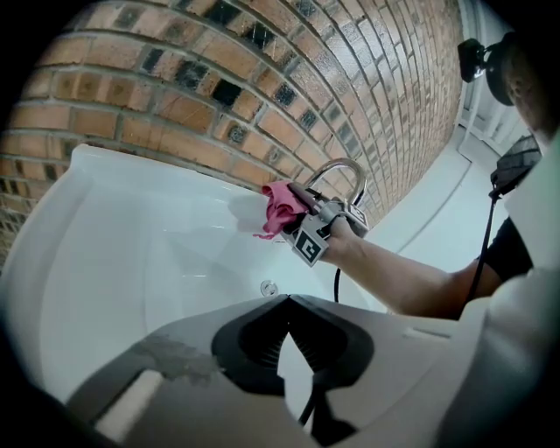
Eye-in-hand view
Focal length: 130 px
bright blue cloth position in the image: not in view
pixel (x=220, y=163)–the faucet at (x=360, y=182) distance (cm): 29.5
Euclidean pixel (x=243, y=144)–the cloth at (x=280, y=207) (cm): 16.6
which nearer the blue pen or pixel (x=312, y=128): blue pen not found
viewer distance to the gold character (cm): no gold character visible
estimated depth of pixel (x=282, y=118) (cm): 23.9
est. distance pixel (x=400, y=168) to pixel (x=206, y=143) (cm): 97.7
